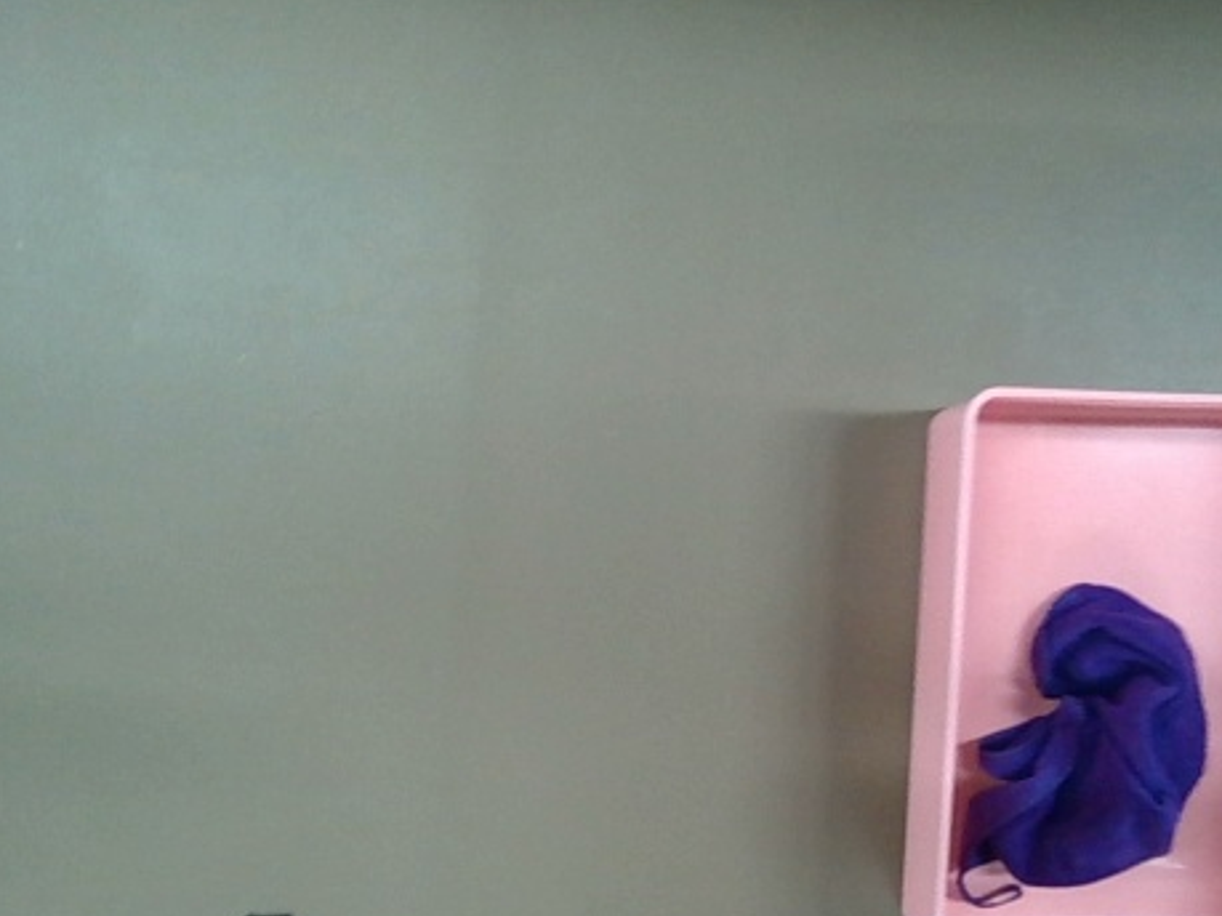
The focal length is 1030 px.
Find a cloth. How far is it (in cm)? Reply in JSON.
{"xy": [1100, 773], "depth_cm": 54.1}
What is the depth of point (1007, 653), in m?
0.582
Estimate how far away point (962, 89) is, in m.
0.540
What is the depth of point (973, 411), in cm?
46.8
